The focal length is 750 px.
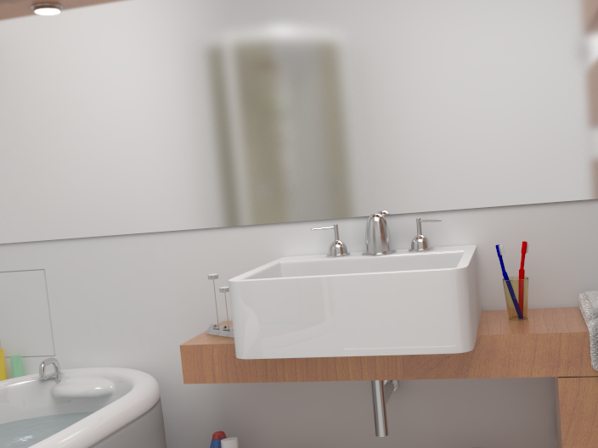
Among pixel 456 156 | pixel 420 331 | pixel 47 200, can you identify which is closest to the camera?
pixel 420 331

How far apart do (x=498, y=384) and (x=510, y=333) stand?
428 millimetres

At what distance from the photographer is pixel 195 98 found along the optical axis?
2.62 metres

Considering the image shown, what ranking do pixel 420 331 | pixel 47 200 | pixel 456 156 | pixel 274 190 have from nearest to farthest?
pixel 420 331, pixel 456 156, pixel 274 190, pixel 47 200

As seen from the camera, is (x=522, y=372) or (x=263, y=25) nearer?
(x=522, y=372)

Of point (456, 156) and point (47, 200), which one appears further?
point (47, 200)

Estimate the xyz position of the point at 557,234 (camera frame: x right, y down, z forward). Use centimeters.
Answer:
(81, 3, 233)

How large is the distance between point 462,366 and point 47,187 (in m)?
1.65

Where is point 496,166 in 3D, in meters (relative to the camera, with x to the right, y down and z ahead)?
(0.62, -0.18, 2.36)

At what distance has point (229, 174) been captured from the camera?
2605 millimetres

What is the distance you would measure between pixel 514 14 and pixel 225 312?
137cm

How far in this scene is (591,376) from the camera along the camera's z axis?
200 centimetres

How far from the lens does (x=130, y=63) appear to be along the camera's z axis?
2.67 meters

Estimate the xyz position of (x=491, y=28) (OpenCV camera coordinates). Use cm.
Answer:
(60, -61, 233)

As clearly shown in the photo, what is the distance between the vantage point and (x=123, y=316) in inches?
109

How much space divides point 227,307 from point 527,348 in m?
1.08

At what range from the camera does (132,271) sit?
275 cm

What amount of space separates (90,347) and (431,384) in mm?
1269

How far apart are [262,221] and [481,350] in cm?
89

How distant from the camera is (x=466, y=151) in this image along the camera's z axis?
238 centimetres

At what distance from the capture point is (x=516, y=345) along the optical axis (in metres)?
2.04

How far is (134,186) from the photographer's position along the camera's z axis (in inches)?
107

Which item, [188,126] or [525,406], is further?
[188,126]
